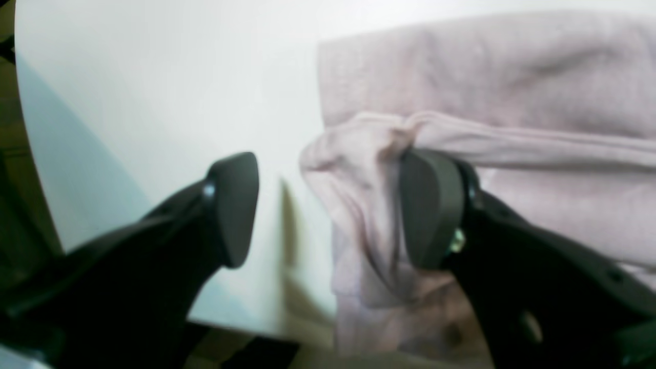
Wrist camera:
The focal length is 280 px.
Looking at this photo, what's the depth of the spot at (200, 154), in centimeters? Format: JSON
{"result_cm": 13.9}
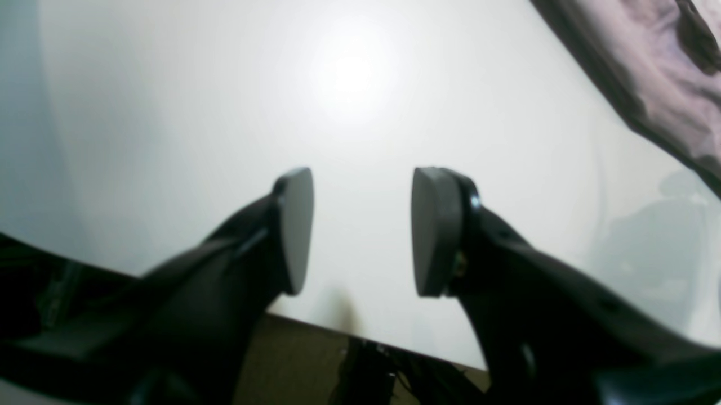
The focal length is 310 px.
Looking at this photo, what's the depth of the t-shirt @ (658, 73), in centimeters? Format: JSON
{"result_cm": 23.9}
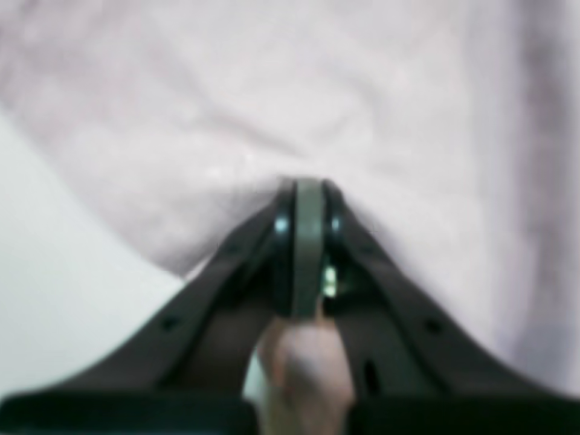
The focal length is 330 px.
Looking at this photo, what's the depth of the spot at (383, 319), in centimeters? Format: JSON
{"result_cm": 7.0}
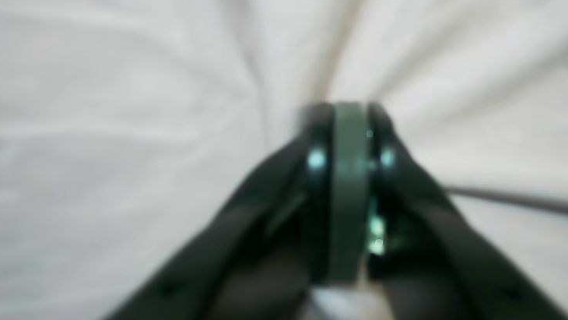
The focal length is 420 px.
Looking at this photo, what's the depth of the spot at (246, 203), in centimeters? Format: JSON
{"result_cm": 8.7}
